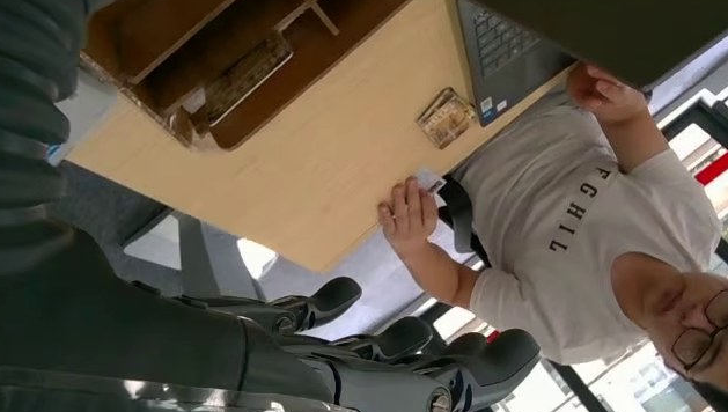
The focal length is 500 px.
**2000 mm — is the white ID card @ (x=429, y=183) closer than that to the camera?**
yes

**The spot at (x=580, y=146) — depth? Answer in mm. No need to be exact.**
976 mm

**So how far away from us is the spot at (x=274, y=92) in this picture? Answer in mm. No need to be exact.**
301 mm

